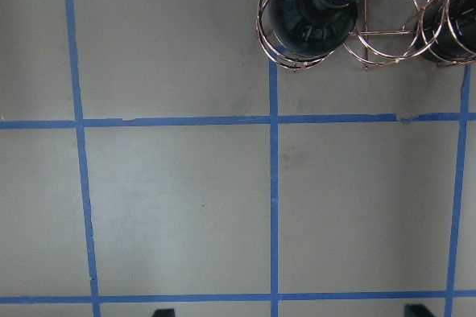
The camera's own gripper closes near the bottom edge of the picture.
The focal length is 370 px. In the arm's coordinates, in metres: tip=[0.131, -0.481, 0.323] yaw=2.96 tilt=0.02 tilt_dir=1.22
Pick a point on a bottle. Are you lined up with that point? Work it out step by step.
Bottle: pixel (314, 16)
Where the gripper would land: (270, 193)
Error right in the image ≈ 0.030 m
Error up in the image ≈ 0.160 m
Image right, in the arm's axes = (cos(yaw), sin(yaw)) = (cos(2.96), sin(2.96)) = (-0.984, 0.181)
Image up, in the arm's axes = (-sin(yaw), cos(yaw)) = (-0.181, -0.984)
Move = error right * image right + error up * image up = 0.030 * (-0.984, 0.181) + 0.160 * (-0.181, -0.984) = (-0.058, -0.152) m
Goal = tip + move = (0.131, -0.481) + (-0.058, -0.152) = (0.073, -0.633) m
Length of the move = sqrt((-0.058)^2 + (-0.152)^2) = 0.163 m
Lined up (within 0.02 m)? 0.163 >= 0.02, so no
